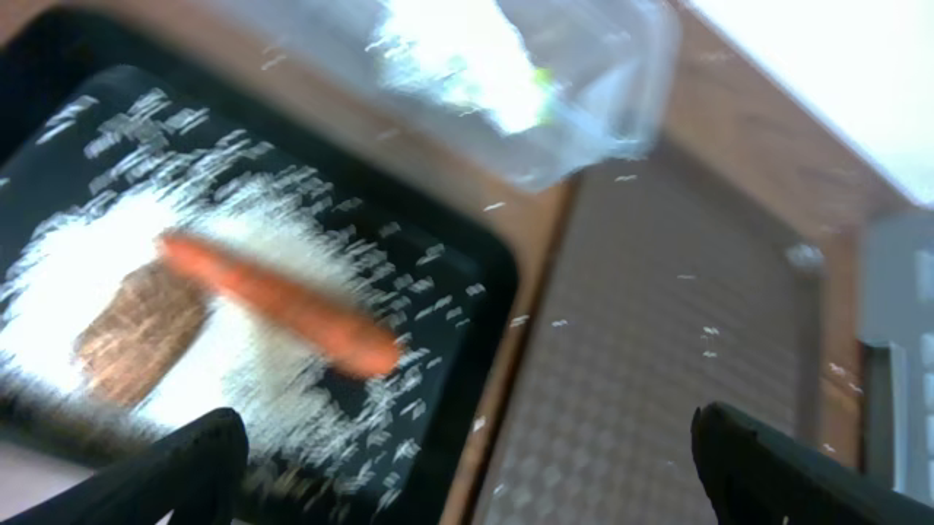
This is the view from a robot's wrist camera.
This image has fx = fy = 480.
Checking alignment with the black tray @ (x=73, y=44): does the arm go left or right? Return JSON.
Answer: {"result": "left"}
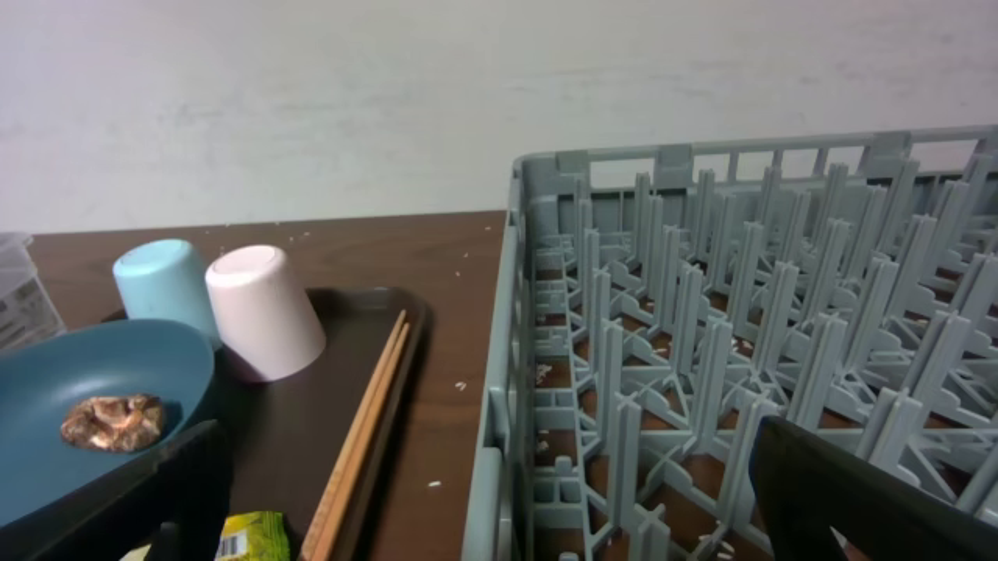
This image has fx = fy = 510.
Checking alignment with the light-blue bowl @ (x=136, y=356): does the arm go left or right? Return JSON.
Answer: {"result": "left"}
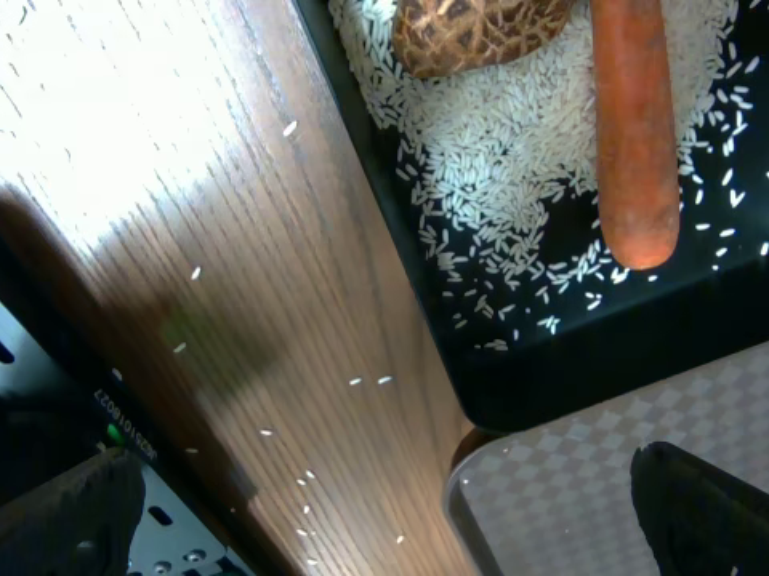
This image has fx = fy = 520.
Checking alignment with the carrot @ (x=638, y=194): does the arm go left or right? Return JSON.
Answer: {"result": "right"}
